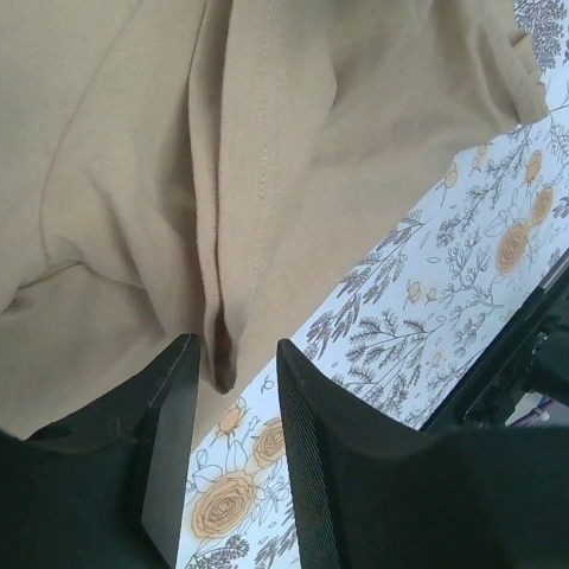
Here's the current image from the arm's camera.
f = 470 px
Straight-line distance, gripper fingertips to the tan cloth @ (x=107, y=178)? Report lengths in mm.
64 mm.

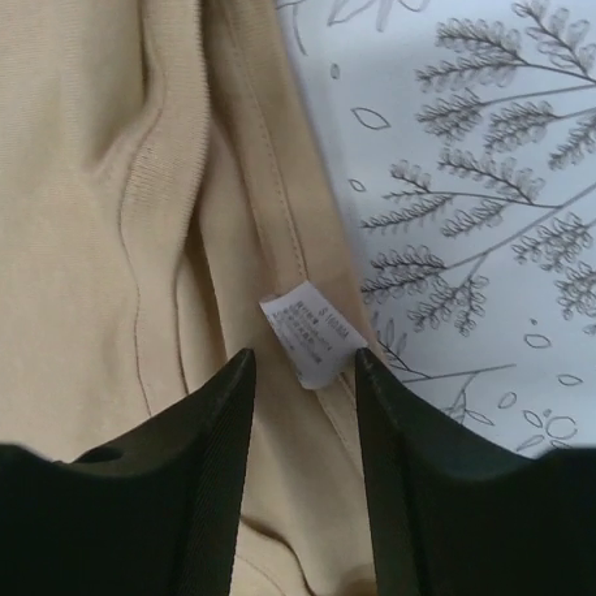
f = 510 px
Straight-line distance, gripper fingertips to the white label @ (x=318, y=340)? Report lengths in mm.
7 mm.

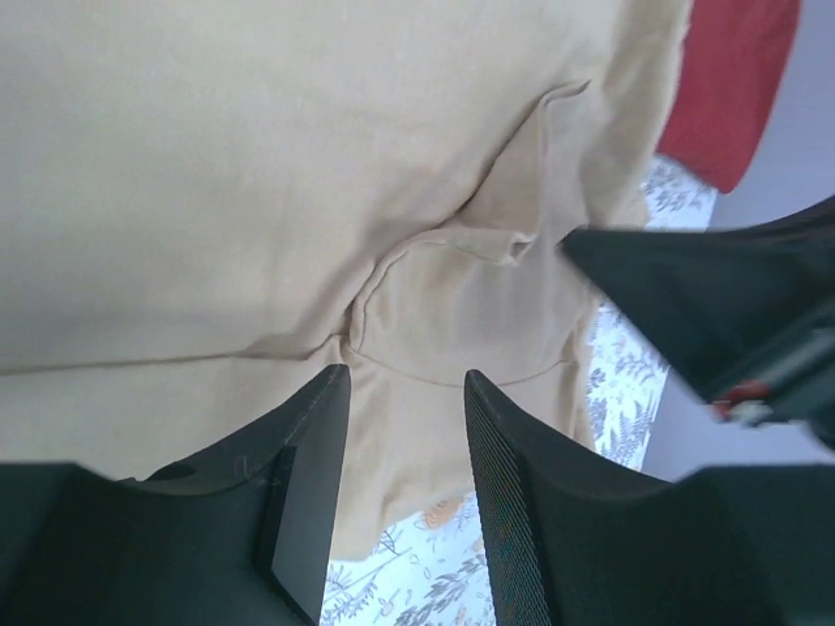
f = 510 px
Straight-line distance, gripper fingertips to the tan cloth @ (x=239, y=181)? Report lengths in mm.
91 mm.

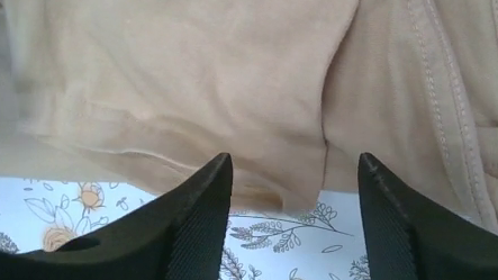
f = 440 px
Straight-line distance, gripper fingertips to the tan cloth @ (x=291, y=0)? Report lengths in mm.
72 mm.

